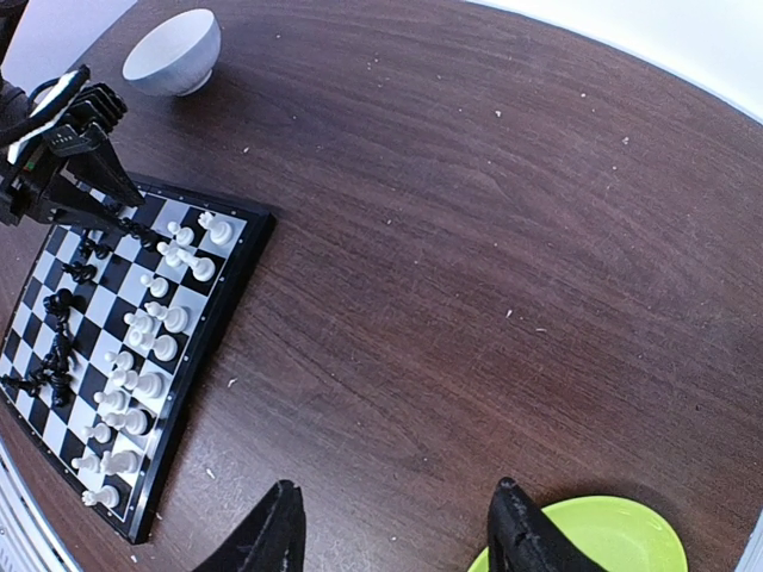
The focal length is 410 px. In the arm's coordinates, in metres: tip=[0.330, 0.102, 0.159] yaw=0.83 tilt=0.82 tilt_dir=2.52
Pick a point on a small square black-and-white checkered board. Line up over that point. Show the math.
Small square black-and-white checkered board: at (115, 292)
Going straight down, the gripper lands at: (426, 467)
Offset right in the picture ≈ -0.254 m
Offset up in the picture ≈ 0.125 m
Picture right, in the arm's axes = (cos(yaw), sin(yaw)) = (cos(0.83), sin(0.83)) = (0.675, 0.738)
Picture up, in the arm's axes = (-sin(yaw), cos(yaw)) = (-0.738, 0.675)
Move = offset right * picture right + offset up * picture up = -0.254 * (0.675, 0.738) + 0.125 * (-0.738, 0.675) = (-0.264, -0.103) m
Target = tip + move = (0.330, 0.102) + (-0.264, -0.103) = (0.066, -0.001) m
Length of the move = sqrt((-0.264)^2 + (-0.103)^2) = 0.283 m
Already lined up (within 0.02 m)? 0.283 >= 0.02, so no
